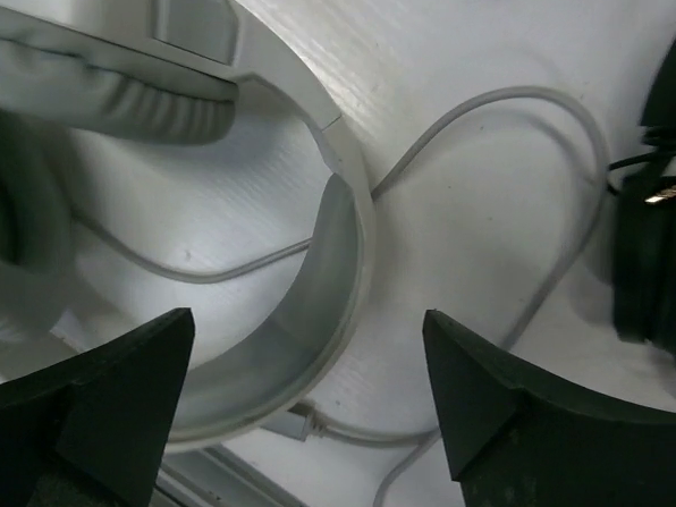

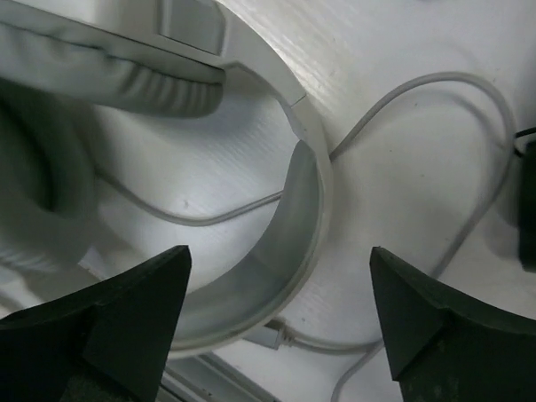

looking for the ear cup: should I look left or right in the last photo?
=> left
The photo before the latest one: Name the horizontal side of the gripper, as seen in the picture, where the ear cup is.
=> left
